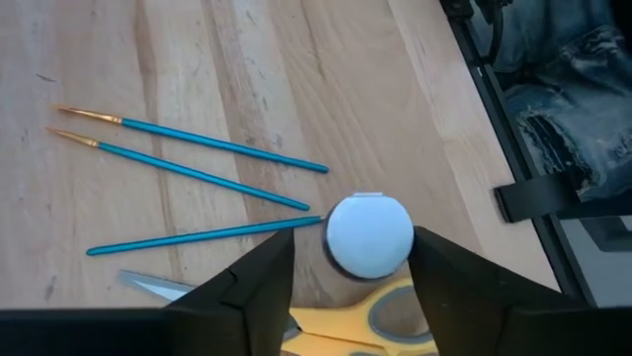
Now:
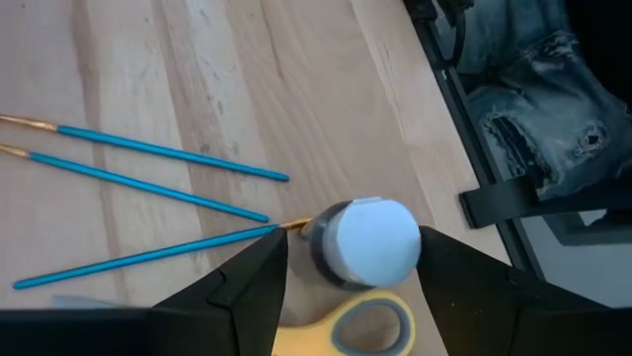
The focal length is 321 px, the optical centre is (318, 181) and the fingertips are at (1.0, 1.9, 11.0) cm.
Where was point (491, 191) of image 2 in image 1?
[527, 186]
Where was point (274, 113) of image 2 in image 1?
[314, 108]
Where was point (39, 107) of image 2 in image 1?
[107, 102]
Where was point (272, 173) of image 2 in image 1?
[312, 164]
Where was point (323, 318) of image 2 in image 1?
[358, 303]
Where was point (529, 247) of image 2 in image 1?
[566, 243]
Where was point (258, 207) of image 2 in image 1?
[299, 196]
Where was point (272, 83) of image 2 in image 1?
[313, 80]
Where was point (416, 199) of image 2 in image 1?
[450, 192]
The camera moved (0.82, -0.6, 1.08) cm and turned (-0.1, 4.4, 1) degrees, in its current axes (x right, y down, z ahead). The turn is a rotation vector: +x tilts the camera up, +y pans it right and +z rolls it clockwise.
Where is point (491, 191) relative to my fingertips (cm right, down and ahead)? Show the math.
Same point in image 1: (527, 186)
Lens distortion: small
Without the rotation = (527, 186) rotated by (0.1, -4.4, -1) degrees = (494, 182)
Parallax in y = 182 − 191 = -9 px, too small to triangulate
Estimated depth ≈ 21.5 cm
Right of the camera = (x − centre x) × depth ÷ focal length = (491 − 318) × 21.5 ÷ 321 = 11.6 cm
Down from the camera = (y − centre y) × depth ÷ focal length = (191 − 181) × 21.5 ÷ 321 = 0.7 cm
Offset = (right, down, depth) − fingertips = (11.6, 0.7, 21.5) − (1.0, 1.9, 11.0) = (10.6, -1.2, 10.5) cm
Between the fingers? no
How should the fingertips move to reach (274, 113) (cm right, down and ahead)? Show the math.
Same point in image 1: (314, 108)
Lens distortion: small
Without the rotation = (314, 108) rotated by (0.1, -4.4, -1) degrees = (288, 107)
Parallax in x = 288 − 274 = 14 px
Pixels from centre = 288 − 318 = -30 px
Depth = (focal length × move right − pixels from centre × move ahead) ÷ parallax = (321 × 0.82 − (-30) × 1.08) ÷ 14 = (263.22 − (-32.4)) ÷ 14 = 295.62 ÷ 14 = 21.1 cm
Right of the camera = (x − centre x) × depth ÷ focal length = (274 − 318) × 21.1 ÷ 321 = -2.9 cm
Down from the camera = (y − centre y) × depth ÷ focal length = (113 − 181) × 21.1 ÷ 321 = -4.5 cm
Offset = (right, down, depth) − fingertips = (-2.9, -4.5, 21.1) − (1.0, 1.9, 11.0) = (-3.9, -6.4, 10.1) cm
Between the fingers? no
